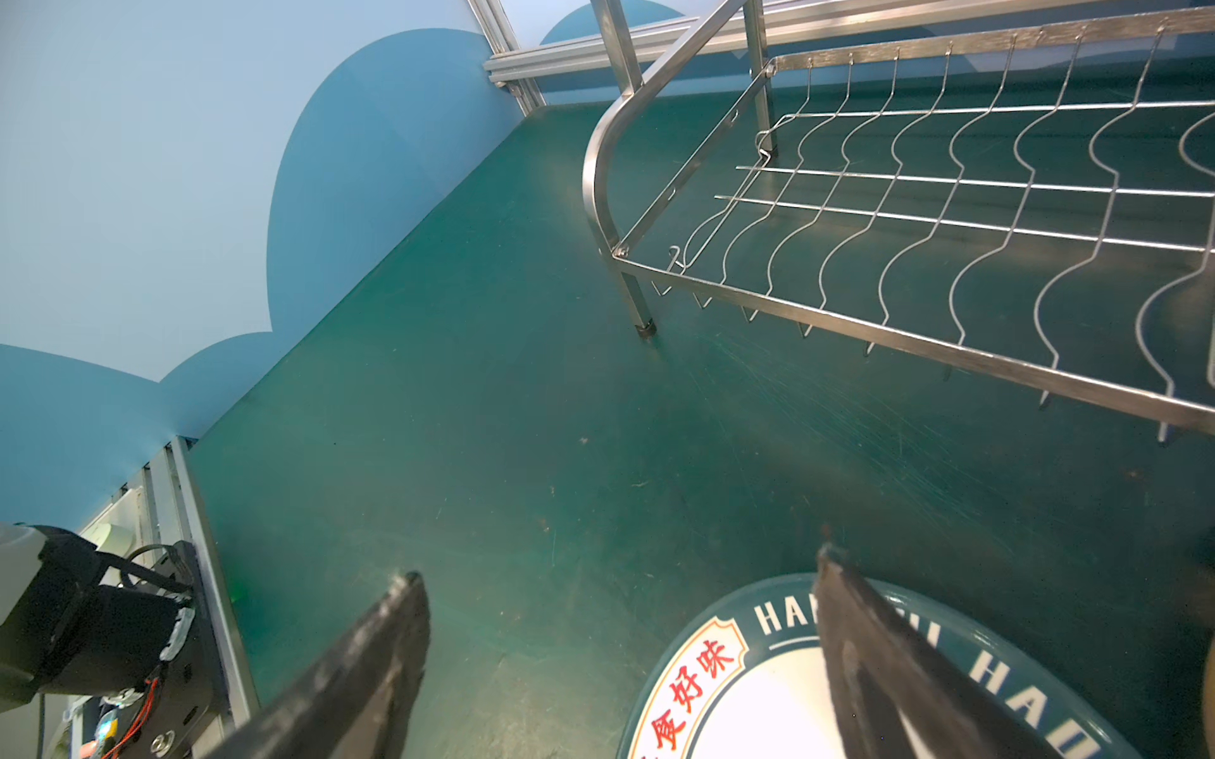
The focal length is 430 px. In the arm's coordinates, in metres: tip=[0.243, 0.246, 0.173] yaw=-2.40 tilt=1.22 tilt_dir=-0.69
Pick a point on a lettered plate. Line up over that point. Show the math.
Lettered plate: at (755, 691)
Spot straight below the gripper: (727, 692)
Gap right in the image ≈ 0.013 m
Gap up in the image ≈ 0.001 m
Image right, in the arm's axes = (cos(yaw), sin(yaw)) = (cos(-2.40), sin(-2.40)) = (-0.737, -0.675)
Image up, in the arm's axes = (-sin(yaw), cos(yaw)) = (0.675, -0.737)
Move = gap right × image right + gap up × image up = 0.013 × (-0.737, -0.675) + 0.001 × (0.675, -0.737) = (-0.009, -0.010) m
New position = tip + move = (0.243, 0.246) + (-0.009, -0.010) = (0.234, 0.236) m
Distance to move = √((-0.009)² + (-0.010)²) = 0.013 m
Already lined up (within 0.02 m)? 0.013 < 0.02, so yes
